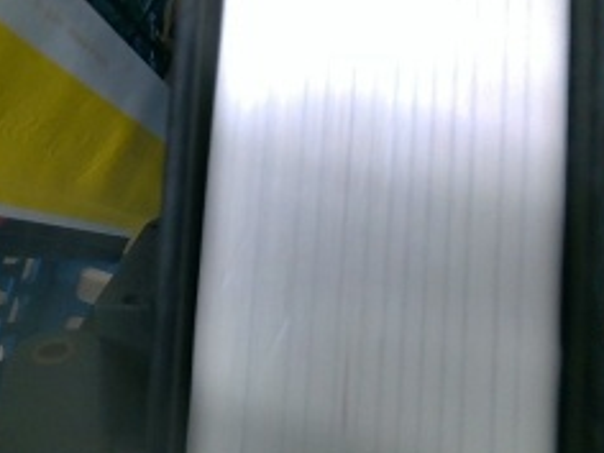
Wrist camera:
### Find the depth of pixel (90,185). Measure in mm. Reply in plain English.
I'd estimate 171 mm.

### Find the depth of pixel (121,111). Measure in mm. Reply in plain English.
I'd estimate 166 mm.

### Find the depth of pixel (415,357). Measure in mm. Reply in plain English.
I'd estimate 59 mm.

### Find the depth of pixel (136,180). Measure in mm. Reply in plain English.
I'd estimate 199 mm.

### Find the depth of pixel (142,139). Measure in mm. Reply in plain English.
I'd estimate 186 mm.

